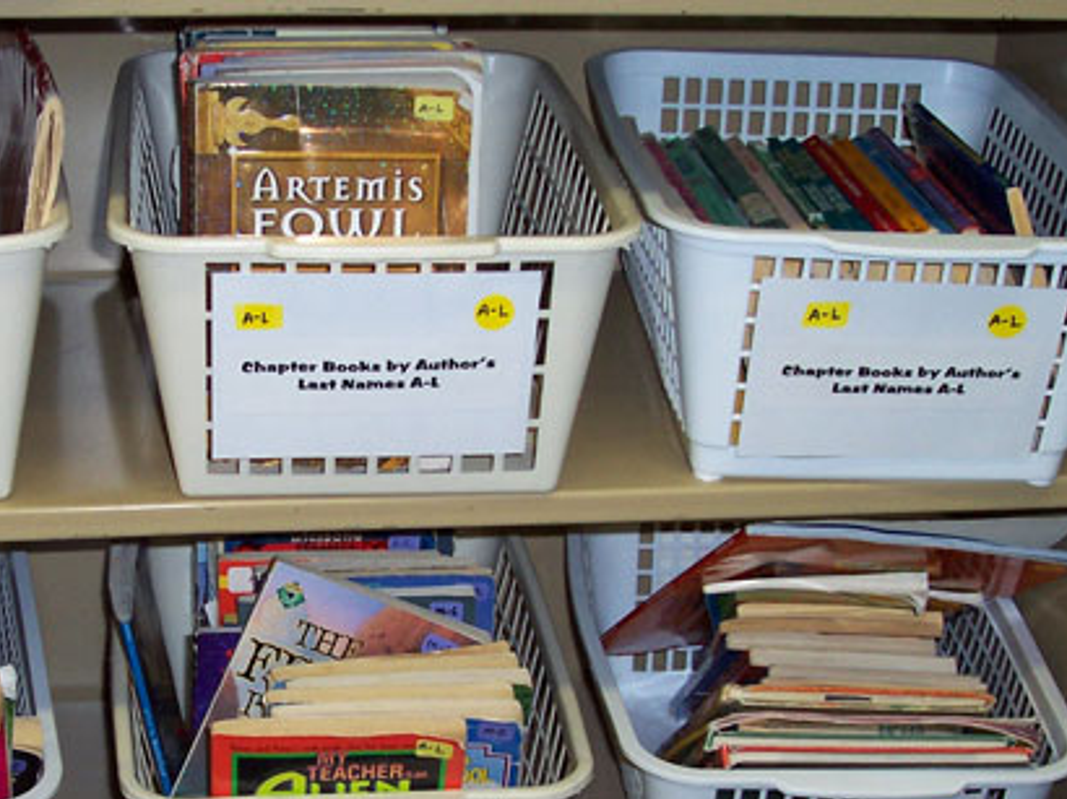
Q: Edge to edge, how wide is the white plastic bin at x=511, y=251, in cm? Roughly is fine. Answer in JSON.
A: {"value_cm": 23}
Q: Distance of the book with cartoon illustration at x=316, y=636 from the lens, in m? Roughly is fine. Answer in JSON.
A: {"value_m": 1.47}
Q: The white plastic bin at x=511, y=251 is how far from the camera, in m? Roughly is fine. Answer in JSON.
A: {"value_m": 1.25}
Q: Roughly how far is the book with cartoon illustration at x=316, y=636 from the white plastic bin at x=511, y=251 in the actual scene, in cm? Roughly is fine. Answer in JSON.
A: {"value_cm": 31}
